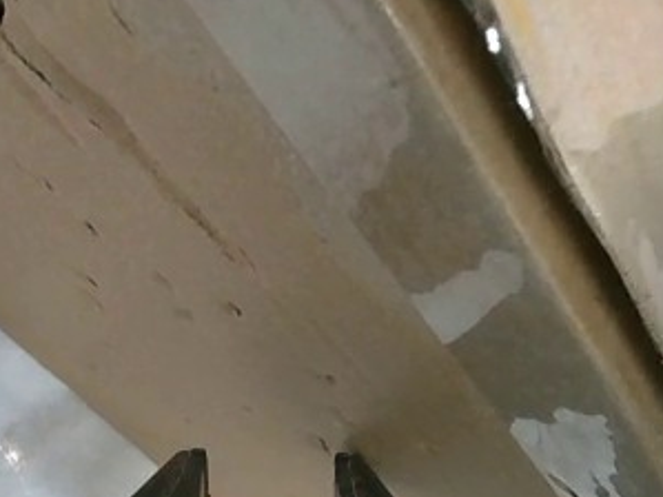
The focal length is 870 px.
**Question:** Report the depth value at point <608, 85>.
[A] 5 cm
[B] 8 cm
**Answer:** B

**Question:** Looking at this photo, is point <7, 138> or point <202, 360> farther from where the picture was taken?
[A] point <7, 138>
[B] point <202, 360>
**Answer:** B

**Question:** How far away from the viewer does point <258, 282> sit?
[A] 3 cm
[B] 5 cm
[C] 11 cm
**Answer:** C

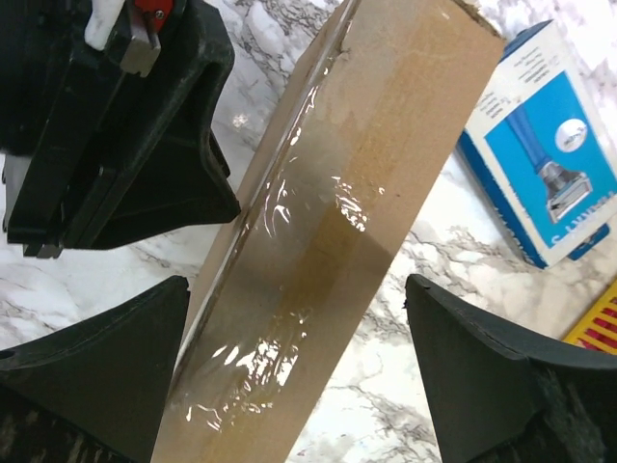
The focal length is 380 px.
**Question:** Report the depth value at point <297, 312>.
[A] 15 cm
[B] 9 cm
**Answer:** A

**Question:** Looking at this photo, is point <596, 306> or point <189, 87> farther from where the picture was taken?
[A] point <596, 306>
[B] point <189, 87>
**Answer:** A

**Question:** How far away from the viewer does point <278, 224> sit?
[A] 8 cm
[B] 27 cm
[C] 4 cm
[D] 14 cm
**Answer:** D

